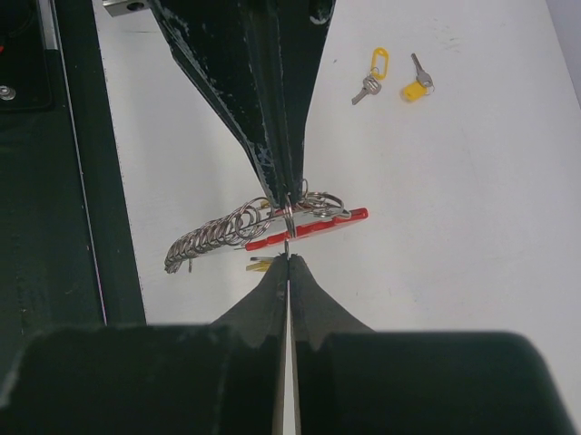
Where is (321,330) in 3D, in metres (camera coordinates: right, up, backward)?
(0.006, -0.022, -0.074)

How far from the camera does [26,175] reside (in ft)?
1.07

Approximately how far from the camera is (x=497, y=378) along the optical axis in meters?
0.03

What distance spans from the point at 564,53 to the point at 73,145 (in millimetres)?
741

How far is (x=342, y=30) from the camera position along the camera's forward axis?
467mm

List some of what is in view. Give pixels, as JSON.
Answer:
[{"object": "keyring", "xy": [290, 220]}]

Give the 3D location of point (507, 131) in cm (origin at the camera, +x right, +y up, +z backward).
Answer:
(32.1, 13.5, -52.2)

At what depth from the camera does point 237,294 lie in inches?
14.58

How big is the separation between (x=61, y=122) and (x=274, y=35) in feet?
1.09

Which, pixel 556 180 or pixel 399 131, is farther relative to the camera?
pixel 556 180

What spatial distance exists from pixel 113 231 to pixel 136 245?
0.03 metres

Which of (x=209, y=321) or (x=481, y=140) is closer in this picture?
(x=209, y=321)

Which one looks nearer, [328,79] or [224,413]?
[224,413]

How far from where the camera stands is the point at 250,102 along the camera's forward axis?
109mm

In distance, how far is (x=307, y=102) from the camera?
0.383ft

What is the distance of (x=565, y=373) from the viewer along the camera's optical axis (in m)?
0.48

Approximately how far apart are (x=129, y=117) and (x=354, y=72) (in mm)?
281

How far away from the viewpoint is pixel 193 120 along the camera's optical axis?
0.39 meters
